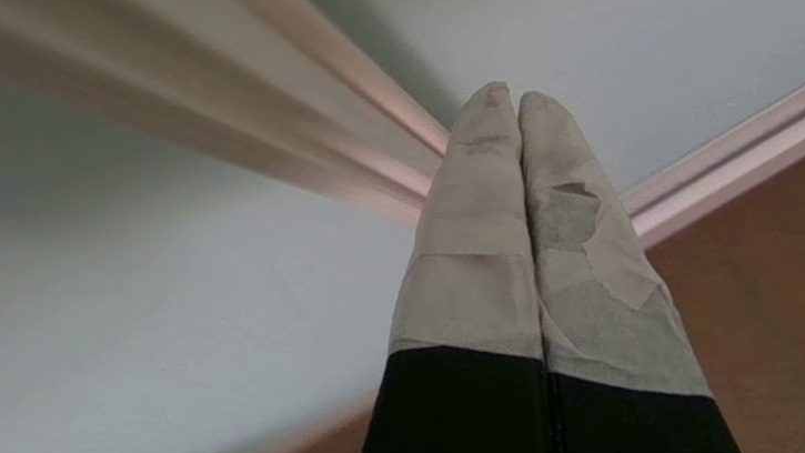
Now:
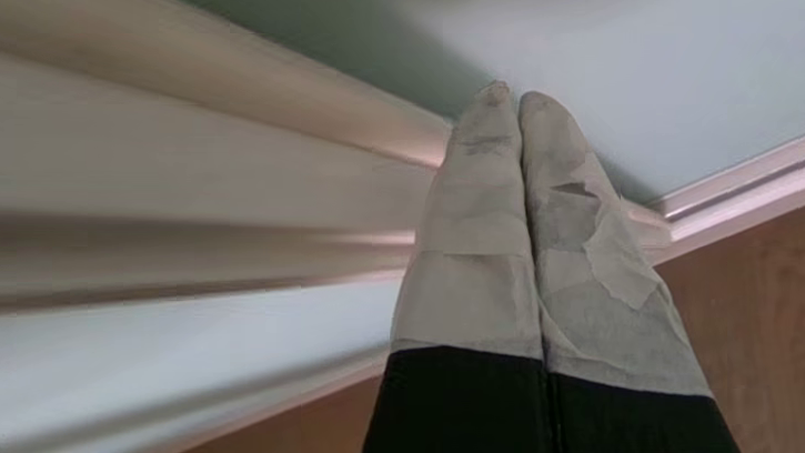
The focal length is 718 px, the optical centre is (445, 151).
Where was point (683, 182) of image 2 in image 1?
hidden
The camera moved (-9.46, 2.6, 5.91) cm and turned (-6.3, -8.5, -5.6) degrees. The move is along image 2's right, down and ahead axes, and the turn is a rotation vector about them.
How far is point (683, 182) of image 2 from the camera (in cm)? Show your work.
In image 1: hidden, so can't triangulate
Estimated depth ≈ 66.2 cm
